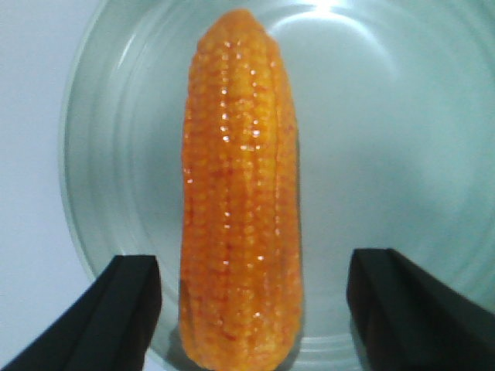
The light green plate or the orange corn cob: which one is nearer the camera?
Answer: orange corn cob
